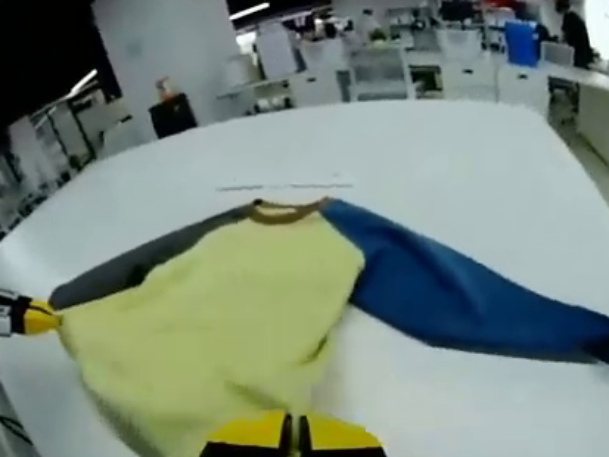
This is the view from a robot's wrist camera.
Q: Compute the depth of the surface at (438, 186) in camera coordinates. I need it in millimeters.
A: approximately 458 mm
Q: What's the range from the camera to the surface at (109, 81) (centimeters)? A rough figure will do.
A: approximately 276 cm
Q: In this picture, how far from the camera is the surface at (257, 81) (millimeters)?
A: approximately 2469 mm
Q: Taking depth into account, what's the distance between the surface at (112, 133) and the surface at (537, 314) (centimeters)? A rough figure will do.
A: approximately 252 cm
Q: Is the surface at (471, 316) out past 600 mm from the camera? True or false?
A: false
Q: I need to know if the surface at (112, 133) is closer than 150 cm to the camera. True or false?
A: false
